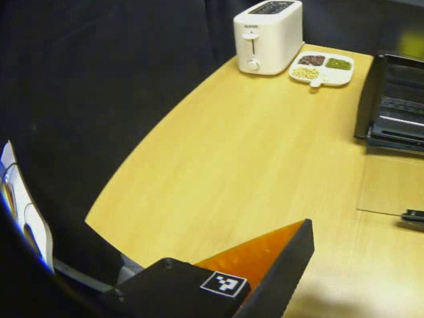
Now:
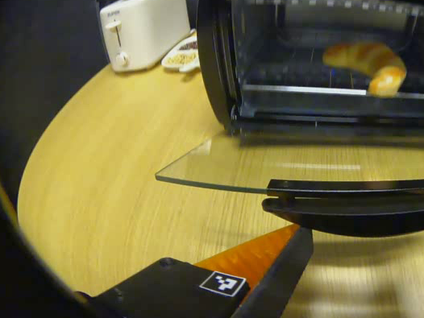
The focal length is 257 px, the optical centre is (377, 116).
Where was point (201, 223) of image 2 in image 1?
[343, 198]
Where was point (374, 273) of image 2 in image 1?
out of view
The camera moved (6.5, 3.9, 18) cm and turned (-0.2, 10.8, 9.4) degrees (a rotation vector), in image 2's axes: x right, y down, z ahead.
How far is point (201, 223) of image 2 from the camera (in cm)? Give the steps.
Same point in image 1: (343, 198)
Lens distortion: too large to triangulate
Estimated depth ≈ 17.7 cm
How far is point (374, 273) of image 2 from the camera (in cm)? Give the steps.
Same point in image 1: out of view, so can't triangulate
Estimated depth ≈ 17.6 cm
